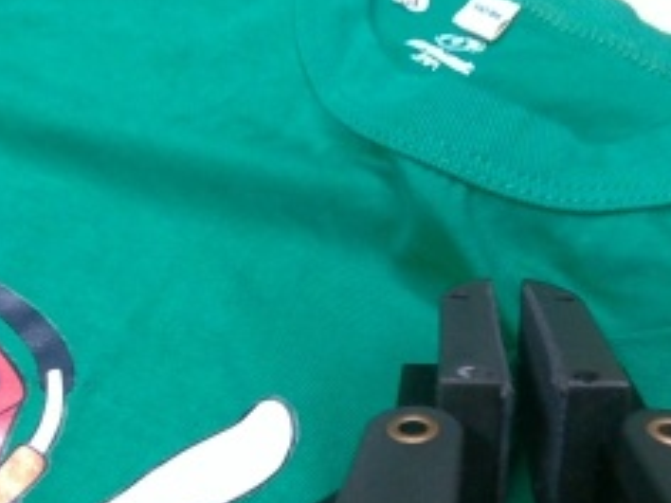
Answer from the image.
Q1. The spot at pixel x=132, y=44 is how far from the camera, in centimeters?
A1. ~16.6 centimeters

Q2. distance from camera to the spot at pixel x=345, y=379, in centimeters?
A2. ~11.6 centimeters

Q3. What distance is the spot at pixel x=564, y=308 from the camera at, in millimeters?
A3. ~86 millimeters

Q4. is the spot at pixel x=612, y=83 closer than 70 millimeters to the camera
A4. no

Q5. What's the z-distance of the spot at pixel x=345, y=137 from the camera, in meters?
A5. ~0.136 meters

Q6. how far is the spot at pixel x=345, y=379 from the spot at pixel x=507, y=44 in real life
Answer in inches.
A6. ~3.8 inches

